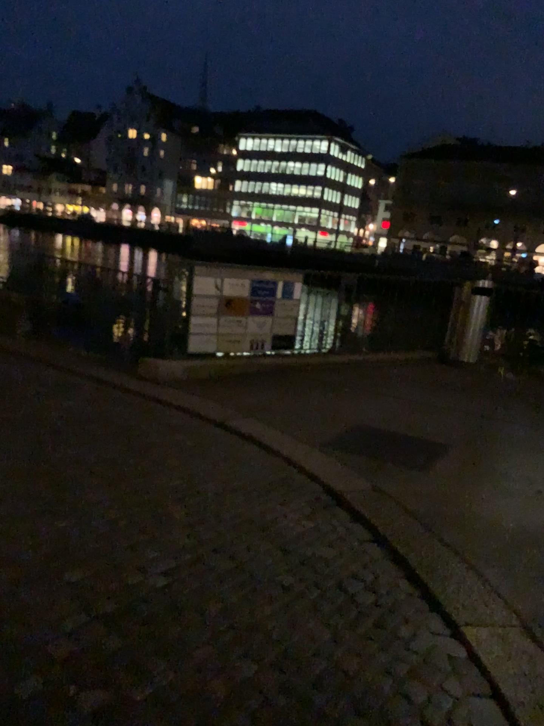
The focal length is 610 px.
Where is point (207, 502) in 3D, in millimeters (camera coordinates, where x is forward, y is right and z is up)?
(3393, -358, -820)

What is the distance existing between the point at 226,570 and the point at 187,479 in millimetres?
1089

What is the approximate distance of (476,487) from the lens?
3943mm

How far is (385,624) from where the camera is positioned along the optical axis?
240 centimetres

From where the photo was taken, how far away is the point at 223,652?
2.10 meters

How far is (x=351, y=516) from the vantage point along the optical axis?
3.45 meters

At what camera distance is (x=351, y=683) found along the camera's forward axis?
202 centimetres

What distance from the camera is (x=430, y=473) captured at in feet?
13.6

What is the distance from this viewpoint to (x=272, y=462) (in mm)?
4230

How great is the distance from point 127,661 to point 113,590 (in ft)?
1.39

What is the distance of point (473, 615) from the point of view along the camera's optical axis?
2.52 metres

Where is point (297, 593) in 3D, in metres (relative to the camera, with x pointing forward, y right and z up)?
(2.56, 0.11, -1.00)

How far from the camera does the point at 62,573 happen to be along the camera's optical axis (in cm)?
246

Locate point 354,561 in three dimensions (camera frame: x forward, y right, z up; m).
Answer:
(2.91, 0.40, -0.99)

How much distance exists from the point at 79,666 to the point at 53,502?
1.28m
